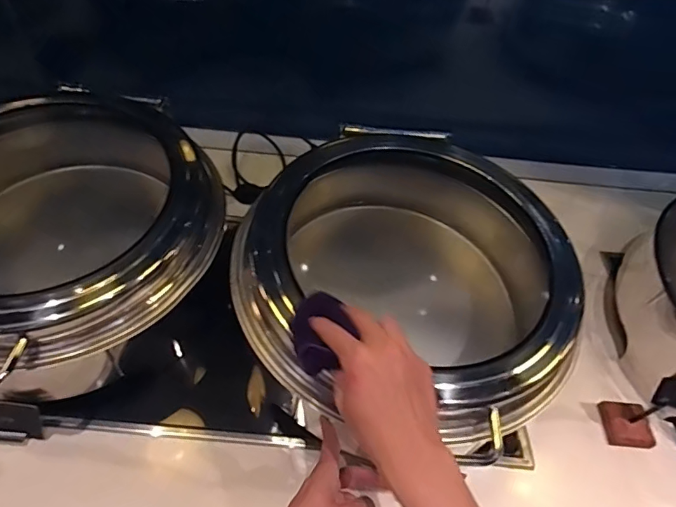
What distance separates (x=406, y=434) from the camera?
344 mm

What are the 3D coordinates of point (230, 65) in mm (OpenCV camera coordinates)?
(-290, -503, 1255)

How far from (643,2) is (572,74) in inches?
8.73

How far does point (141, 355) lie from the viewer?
605 millimetres

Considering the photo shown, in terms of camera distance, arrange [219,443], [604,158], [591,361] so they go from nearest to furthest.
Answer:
[219,443] < [591,361] < [604,158]

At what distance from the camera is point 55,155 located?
2.617 feet

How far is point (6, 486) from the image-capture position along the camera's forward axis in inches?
21.36

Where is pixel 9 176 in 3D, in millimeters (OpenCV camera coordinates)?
(-518, -122, 710)

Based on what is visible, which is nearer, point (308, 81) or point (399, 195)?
point (399, 195)

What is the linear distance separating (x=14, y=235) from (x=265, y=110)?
2.812 feet

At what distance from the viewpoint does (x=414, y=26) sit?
139.4 cm

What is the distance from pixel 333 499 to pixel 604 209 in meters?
0.80

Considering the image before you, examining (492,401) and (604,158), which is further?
(604,158)

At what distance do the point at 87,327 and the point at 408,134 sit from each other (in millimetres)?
514

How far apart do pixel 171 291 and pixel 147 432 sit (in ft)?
0.63

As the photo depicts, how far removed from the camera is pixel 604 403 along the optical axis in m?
0.69

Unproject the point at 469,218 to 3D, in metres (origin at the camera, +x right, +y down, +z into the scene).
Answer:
(0.187, -0.050, 0.706)

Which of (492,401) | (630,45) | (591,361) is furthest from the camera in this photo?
(630,45)

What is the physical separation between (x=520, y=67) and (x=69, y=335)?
140.7 centimetres

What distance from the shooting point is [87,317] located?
1.587 ft

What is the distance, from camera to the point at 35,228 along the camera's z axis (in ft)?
2.14

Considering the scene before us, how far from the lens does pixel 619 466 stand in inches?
25.42

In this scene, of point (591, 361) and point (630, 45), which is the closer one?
point (591, 361)
